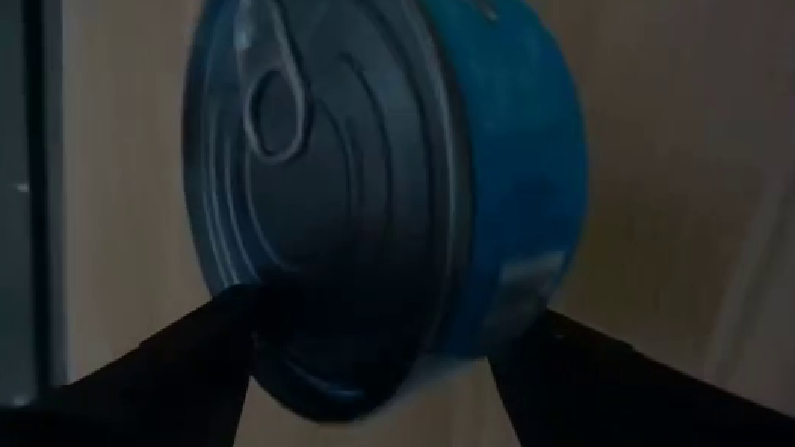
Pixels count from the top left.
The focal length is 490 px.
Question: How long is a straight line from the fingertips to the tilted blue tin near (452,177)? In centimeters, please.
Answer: 4.9 cm.

